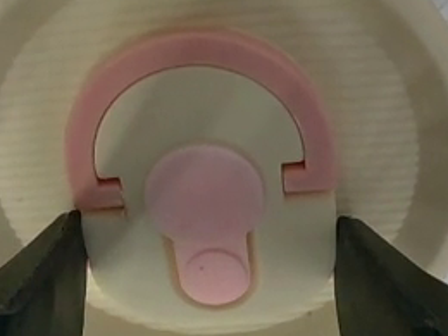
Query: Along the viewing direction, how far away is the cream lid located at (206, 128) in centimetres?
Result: 13.2
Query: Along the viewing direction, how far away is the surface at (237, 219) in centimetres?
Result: 14.0
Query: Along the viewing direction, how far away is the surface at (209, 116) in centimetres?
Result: 13.1
